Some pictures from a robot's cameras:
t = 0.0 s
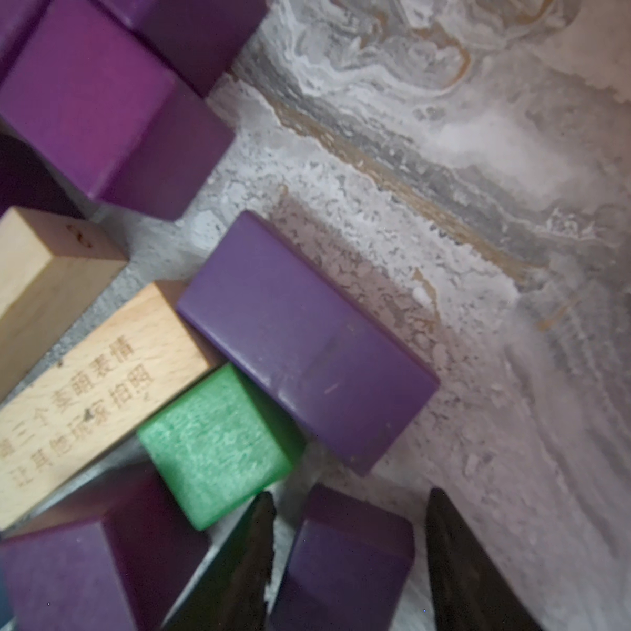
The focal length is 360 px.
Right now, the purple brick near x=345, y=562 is 15 millimetres from the gripper tips.
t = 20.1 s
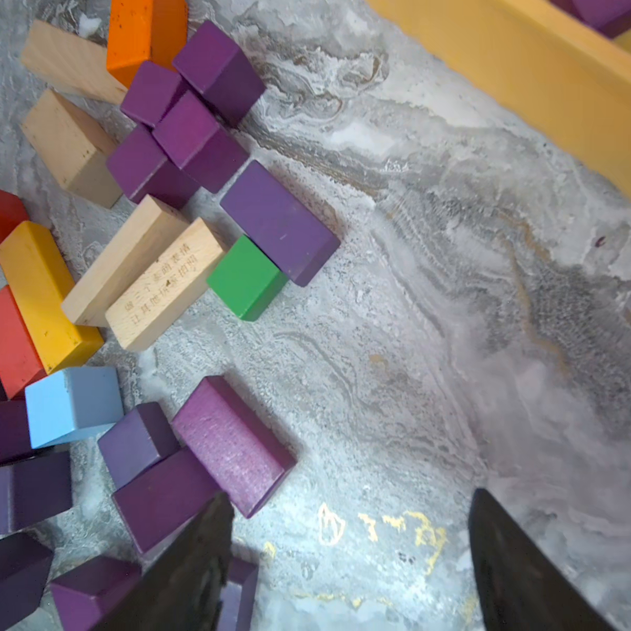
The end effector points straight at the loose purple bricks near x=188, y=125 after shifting 80 millimetres left and 85 millimetres up.
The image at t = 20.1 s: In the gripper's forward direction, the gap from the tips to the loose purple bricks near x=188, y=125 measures 135 millimetres.
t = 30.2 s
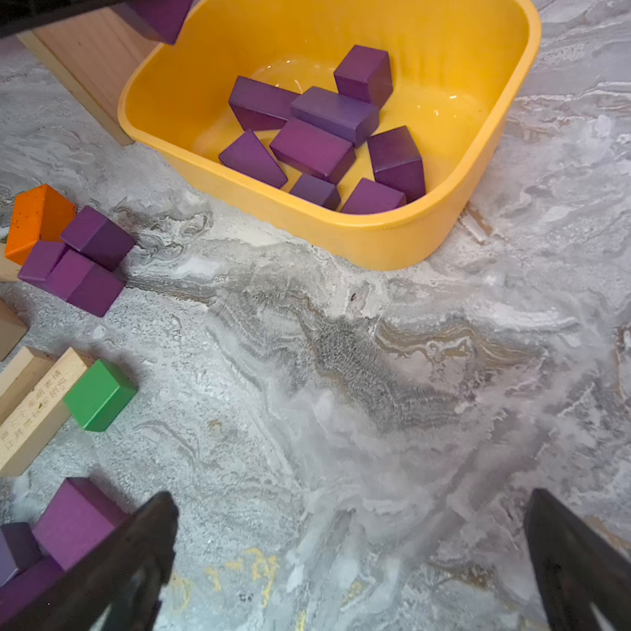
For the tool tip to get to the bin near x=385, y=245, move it 19 millimetres right, 36 millimetres up and 108 millimetres forward.
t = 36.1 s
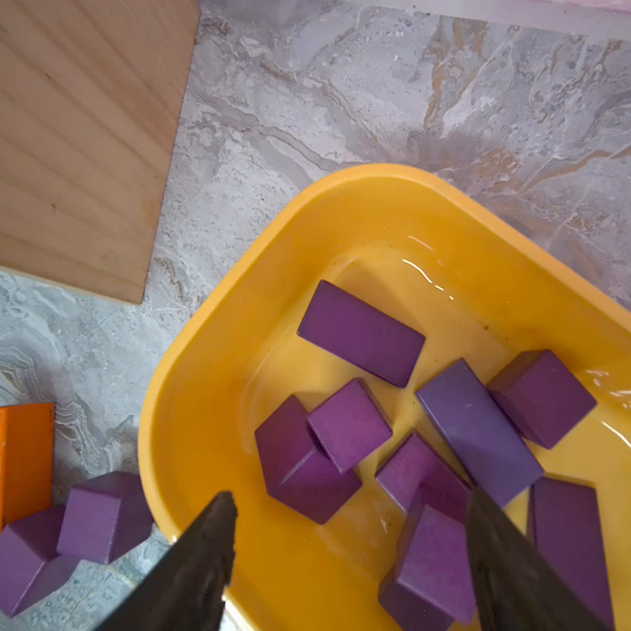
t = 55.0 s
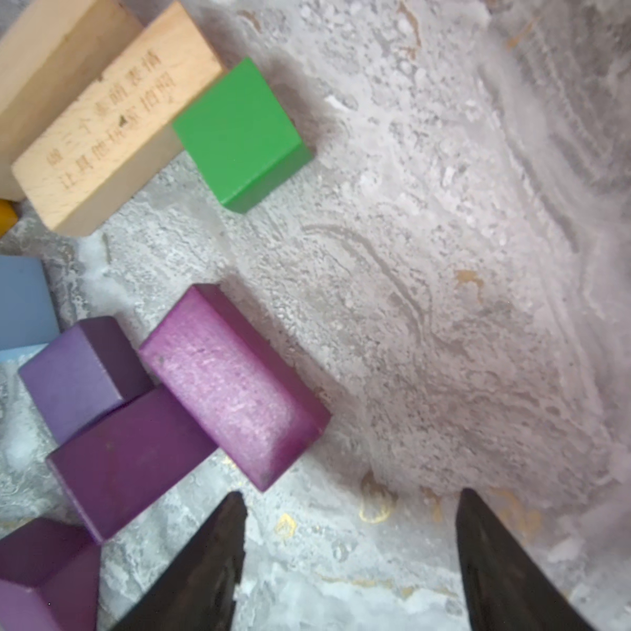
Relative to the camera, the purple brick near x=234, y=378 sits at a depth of 110 millimetres.
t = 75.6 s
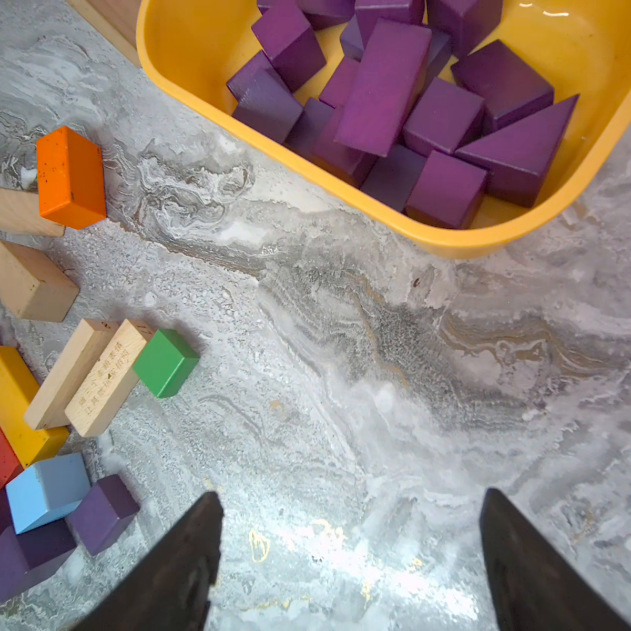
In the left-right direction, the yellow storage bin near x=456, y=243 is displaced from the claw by 40 millimetres right.
